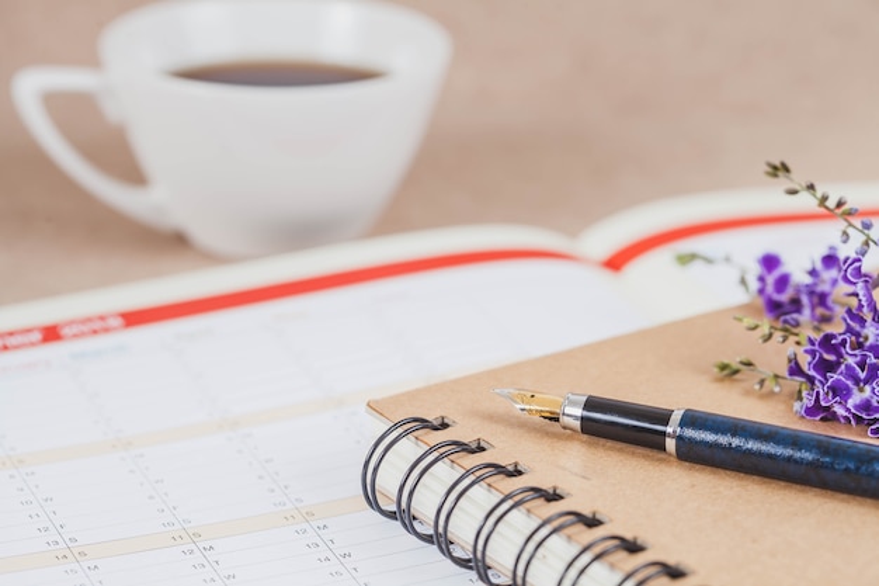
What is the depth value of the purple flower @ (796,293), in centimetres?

55.0 cm

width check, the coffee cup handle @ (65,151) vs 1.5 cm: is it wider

yes

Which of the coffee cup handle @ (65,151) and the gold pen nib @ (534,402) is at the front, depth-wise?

the gold pen nib

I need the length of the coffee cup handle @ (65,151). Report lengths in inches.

2.5 in

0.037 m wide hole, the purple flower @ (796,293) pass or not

yes

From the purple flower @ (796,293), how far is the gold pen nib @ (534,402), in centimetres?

9.4 cm

